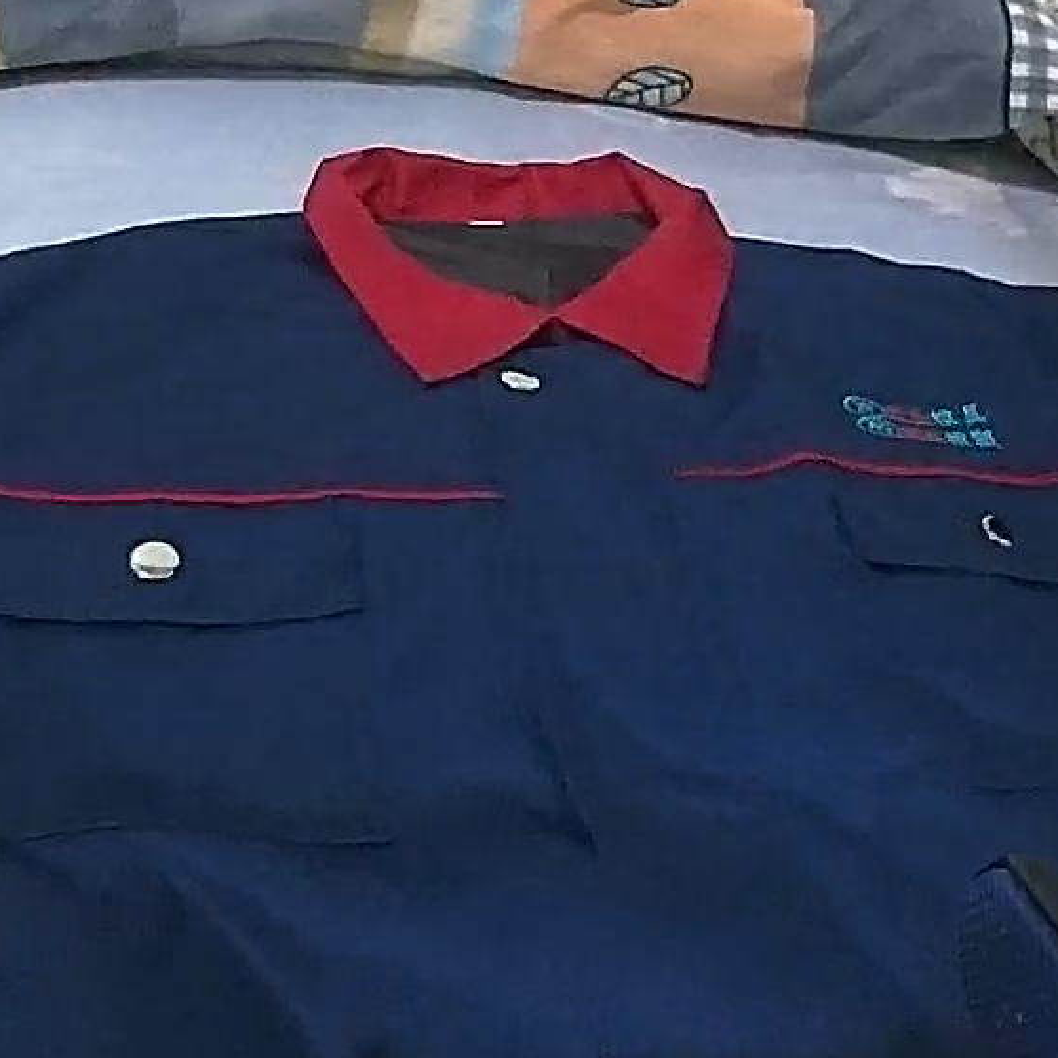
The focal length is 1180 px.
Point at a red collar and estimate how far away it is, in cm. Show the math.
Pixel: (651, 307)
Opposite edges: (331, 264), (729, 267)
Apparent span = sqrt((729 - 331)^2 + (267 - 264)^2) = 398 px
Real span ≈ 16.5 cm
Distance = focal length * real span / apparent span = 1180 * 16.5 / 398 = 48.9 cm
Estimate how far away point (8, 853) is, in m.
0.237
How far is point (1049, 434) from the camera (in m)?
0.431
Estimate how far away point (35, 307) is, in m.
0.425
